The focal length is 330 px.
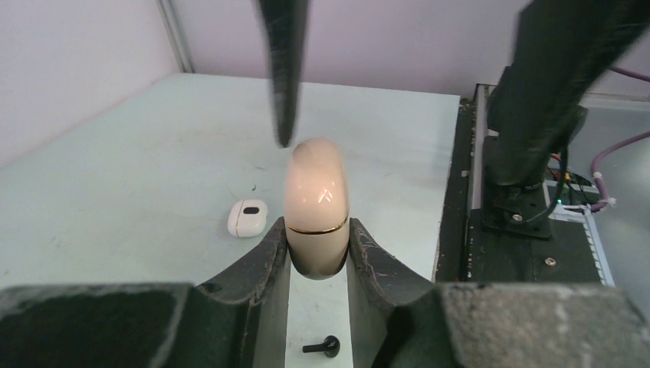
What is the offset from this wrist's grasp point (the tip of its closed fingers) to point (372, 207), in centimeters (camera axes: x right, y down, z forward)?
(5.9, 1.1, 26.7)

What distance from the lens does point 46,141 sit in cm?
60.8

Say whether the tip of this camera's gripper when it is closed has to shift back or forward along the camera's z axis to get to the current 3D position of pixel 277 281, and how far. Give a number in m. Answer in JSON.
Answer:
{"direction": "back", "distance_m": 0.064}

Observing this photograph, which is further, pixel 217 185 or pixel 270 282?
pixel 217 185

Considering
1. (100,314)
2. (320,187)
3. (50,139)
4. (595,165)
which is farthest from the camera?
(50,139)

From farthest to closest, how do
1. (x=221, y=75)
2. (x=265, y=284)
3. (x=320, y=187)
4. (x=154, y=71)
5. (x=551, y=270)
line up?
1. (x=221, y=75)
2. (x=154, y=71)
3. (x=551, y=270)
4. (x=320, y=187)
5. (x=265, y=284)

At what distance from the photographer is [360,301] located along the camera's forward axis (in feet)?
0.283

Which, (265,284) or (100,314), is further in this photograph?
(265,284)

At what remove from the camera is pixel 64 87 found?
0.620m

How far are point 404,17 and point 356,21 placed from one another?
96 millimetres

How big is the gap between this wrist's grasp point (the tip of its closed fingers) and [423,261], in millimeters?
235

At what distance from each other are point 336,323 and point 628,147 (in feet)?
1.624

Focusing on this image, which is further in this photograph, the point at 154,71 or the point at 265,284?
the point at 154,71

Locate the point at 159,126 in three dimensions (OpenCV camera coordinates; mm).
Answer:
(-323, -113, 631)

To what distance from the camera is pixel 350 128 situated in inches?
22.50

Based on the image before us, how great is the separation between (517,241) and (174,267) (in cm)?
37.6

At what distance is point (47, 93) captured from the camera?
1.953 feet

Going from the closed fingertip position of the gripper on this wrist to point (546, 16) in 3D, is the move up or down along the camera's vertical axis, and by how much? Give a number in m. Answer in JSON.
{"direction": "up", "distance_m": 0.078}

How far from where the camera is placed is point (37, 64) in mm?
574

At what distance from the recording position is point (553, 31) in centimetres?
11.1

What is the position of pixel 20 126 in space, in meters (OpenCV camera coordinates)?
(-0.533, -0.100, 0.567)

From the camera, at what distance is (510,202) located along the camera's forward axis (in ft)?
1.276

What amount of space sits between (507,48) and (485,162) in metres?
0.292

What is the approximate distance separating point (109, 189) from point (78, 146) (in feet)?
0.614

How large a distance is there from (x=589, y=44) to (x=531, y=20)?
3.8cm

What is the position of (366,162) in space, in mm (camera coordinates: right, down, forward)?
(59, -32, 491)

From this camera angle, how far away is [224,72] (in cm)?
85.9
